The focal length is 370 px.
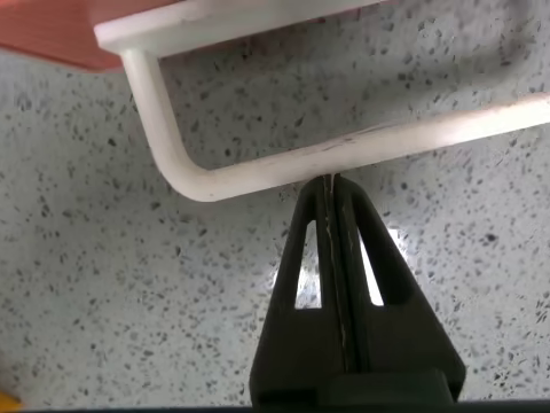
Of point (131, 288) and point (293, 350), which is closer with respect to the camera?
point (293, 350)

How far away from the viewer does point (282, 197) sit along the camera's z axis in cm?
16.1

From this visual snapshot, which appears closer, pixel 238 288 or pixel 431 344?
pixel 431 344

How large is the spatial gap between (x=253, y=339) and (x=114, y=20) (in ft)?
0.46

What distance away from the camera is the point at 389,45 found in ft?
0.48

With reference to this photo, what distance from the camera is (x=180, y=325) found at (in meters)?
0.18

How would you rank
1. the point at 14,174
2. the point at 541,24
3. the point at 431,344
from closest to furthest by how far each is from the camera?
1. the point at 431,344
2. the point at 541,24
3. the point at 14,174

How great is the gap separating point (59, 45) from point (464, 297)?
0.18m

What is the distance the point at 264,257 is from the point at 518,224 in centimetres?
11.6

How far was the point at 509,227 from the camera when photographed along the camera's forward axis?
6.28 inches

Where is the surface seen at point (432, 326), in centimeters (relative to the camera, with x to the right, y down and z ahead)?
(3.2, 2.4, 7.3)

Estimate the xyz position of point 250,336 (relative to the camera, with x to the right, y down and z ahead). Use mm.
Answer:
(-11, 61, 176)

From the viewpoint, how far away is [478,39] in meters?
0.14

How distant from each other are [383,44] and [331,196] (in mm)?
75

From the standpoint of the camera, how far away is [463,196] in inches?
6.20

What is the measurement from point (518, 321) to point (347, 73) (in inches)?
5.57

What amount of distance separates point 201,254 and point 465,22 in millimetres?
147

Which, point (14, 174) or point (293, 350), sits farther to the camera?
point (14, 174)

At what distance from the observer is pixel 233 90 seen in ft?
0.50

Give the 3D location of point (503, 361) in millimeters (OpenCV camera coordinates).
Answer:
(113, 77, 174)

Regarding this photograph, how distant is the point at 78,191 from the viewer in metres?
0.16

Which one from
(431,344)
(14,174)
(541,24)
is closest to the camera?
(431,344)

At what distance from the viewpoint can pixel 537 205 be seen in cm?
15.7
